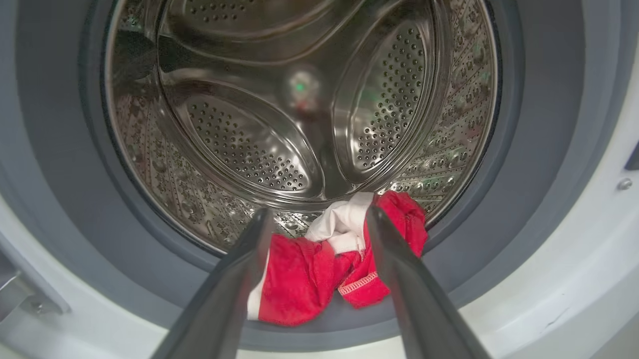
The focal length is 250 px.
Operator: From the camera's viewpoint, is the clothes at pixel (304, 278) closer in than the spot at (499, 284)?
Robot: no
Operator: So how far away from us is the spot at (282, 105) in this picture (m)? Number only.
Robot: 0.430
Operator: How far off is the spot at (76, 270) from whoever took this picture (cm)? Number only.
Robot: 12.5
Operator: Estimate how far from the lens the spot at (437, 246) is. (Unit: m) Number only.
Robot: 0.228
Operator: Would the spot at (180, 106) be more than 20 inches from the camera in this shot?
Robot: no
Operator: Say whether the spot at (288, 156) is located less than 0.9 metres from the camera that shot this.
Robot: yes
